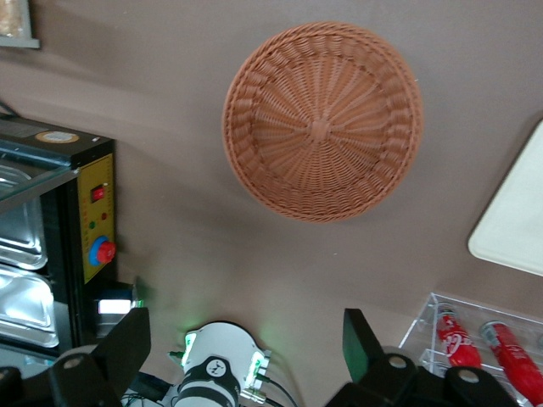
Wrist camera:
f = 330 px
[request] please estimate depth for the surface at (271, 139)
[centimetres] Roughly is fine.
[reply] 55 centimetres, roughly.
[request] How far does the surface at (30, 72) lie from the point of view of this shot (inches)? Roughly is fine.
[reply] It's about 22 inches away.
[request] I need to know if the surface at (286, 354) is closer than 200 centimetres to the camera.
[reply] yep
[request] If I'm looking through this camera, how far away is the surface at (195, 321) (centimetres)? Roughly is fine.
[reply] I'd say 76 centimetres.
